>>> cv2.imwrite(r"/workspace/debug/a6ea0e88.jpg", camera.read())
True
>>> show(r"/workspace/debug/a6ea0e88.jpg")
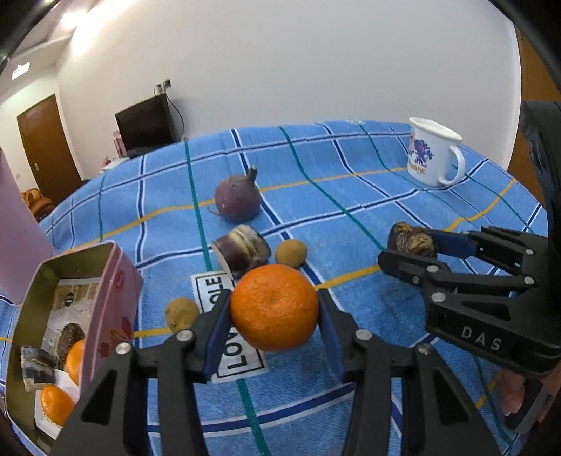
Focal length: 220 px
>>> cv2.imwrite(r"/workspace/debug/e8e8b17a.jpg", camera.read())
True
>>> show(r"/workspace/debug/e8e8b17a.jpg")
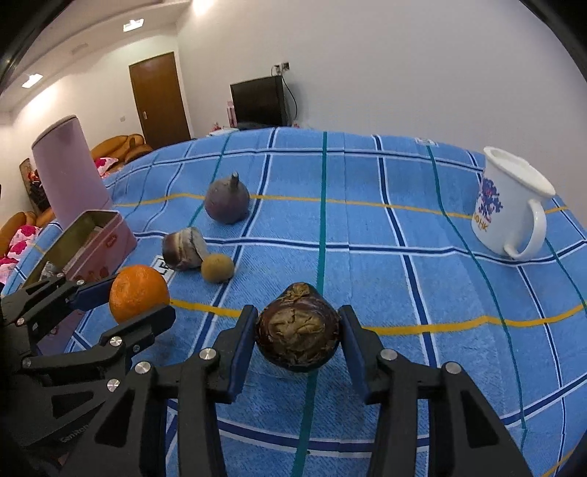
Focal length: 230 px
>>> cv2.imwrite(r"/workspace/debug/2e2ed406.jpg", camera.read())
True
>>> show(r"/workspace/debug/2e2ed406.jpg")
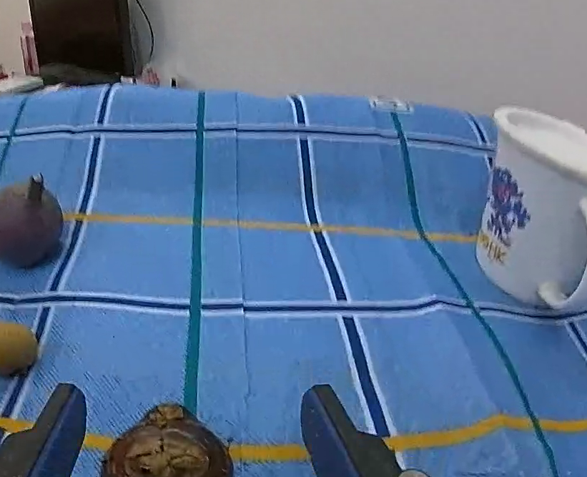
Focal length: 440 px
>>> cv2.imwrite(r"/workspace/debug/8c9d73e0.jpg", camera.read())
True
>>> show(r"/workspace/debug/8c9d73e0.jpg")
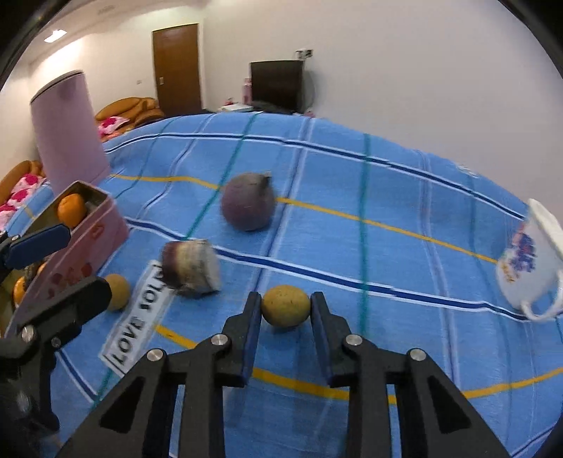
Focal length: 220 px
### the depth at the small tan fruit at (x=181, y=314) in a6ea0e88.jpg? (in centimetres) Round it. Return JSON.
{"estimate_cm": 13}

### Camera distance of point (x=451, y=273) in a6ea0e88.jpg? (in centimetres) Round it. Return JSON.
{"estimate_cm": 8}

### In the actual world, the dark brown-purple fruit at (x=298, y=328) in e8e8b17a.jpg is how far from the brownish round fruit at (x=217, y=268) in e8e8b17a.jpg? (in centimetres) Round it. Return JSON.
{"estimate_cm": 10}

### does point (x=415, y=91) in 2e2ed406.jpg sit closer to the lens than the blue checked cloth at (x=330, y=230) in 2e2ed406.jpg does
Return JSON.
{"estimate": false}

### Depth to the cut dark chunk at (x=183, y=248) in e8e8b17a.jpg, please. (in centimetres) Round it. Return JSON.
{"estimate_cm": 18}

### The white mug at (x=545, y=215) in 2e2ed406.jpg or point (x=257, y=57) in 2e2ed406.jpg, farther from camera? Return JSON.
{"estimate": "point (x=257, y=57) in 2e2ed406.jpg"}

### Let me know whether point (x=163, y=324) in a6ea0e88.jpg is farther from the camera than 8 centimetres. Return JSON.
{"estimate": true}

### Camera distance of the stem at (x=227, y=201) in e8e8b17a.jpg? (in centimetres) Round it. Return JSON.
{"estimate_cm": 22}

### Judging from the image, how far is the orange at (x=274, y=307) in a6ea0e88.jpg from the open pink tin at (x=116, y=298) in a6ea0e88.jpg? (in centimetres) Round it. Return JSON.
{"estimate_cm": 13}

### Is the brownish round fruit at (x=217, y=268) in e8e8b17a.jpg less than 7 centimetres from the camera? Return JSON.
{"estimate": false}

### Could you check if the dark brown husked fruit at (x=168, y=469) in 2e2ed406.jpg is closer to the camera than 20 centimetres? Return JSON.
{"estimate": true}

